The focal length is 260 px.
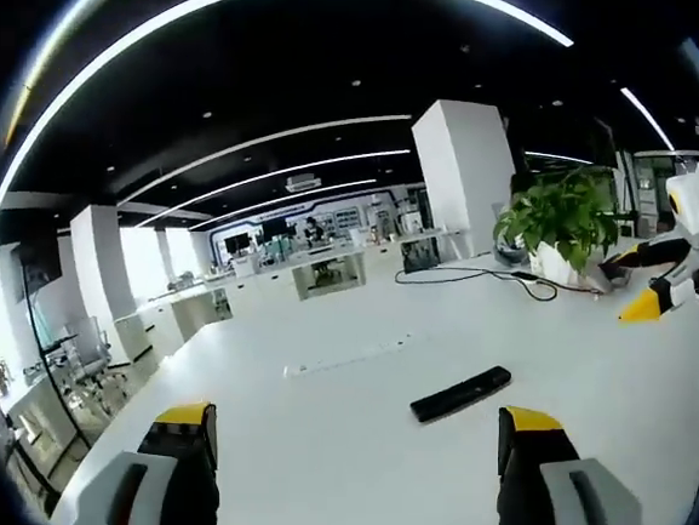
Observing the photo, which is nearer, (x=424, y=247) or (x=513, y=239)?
(x=513, y=239)

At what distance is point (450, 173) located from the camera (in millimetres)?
3068

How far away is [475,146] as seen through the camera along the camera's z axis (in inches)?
111.87

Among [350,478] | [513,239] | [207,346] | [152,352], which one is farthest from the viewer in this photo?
[152,352]

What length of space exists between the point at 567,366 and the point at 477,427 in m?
0.183

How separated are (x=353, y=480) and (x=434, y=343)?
0.321 meters

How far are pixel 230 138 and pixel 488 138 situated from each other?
352.4cm

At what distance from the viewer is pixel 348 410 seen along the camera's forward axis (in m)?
0.329

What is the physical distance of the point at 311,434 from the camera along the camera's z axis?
28.8cm

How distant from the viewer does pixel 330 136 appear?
397.0 centimetres

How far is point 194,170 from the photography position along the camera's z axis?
11.451ft

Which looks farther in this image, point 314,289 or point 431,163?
point 314,289

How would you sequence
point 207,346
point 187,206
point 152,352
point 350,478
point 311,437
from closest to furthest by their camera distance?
point 350,478
point 311,437
point 207,346
point 152,352
point 187,206

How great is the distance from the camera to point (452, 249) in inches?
129.52

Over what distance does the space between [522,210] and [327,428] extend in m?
0.749

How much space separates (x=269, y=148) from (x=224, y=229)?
2186 mm

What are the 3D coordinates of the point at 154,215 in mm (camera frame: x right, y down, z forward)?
(-3849, -1009, 3925)

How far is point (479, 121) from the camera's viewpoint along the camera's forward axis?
280.6 centimetres

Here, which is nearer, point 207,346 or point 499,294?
point 499,294

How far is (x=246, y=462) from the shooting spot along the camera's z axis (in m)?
0.239

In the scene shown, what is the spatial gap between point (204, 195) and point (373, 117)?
3.474 m

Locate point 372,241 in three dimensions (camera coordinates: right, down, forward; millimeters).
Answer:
(283, -254, 3151)

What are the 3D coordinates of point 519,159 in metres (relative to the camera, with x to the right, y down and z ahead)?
(2.727, -1.748, 3.276)
